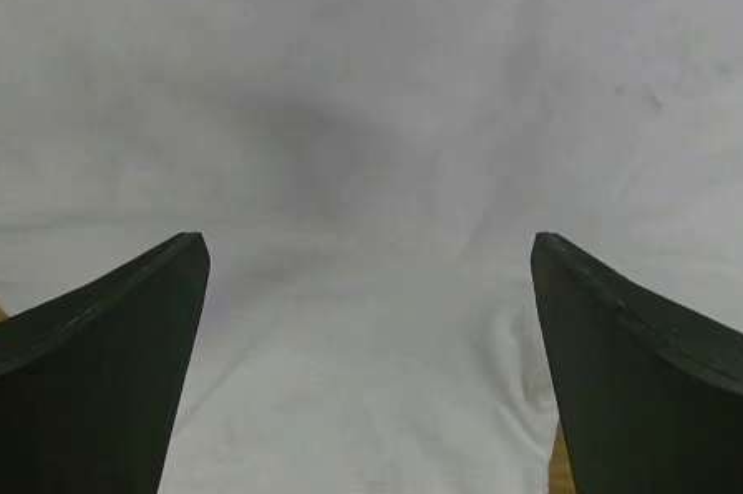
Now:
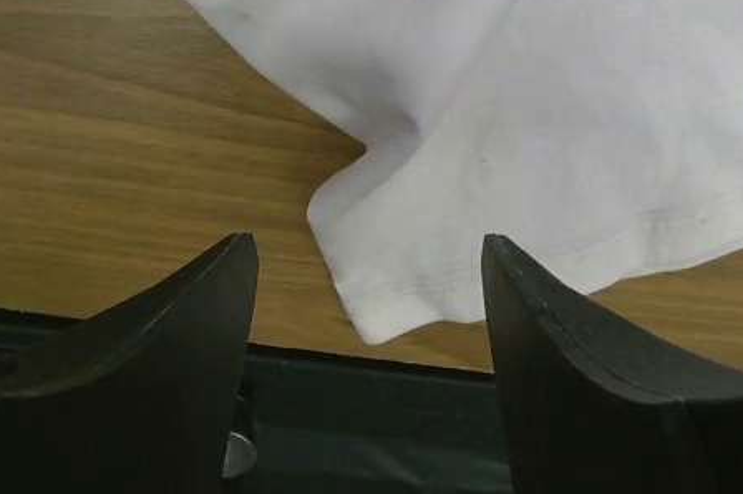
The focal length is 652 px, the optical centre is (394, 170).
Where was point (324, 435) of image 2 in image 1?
out of view
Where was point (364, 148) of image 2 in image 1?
hidden
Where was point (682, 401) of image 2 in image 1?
on the gripper
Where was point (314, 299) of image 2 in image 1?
hidden
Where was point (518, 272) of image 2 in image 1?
on the gripper
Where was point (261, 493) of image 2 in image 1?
out of view
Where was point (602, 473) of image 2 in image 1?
on the gripper
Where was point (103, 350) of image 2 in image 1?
on the gripper
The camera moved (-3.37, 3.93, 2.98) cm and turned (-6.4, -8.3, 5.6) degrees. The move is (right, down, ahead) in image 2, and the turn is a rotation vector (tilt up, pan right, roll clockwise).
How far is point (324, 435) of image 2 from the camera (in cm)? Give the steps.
Match in image 1: out of view, so can't triangulate
Depth by eye ≈ 27.0 cm
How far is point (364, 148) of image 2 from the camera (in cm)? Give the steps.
Match in image 1: hidden, so can't triangulate
Depth by eye ≈ 20.2 cm
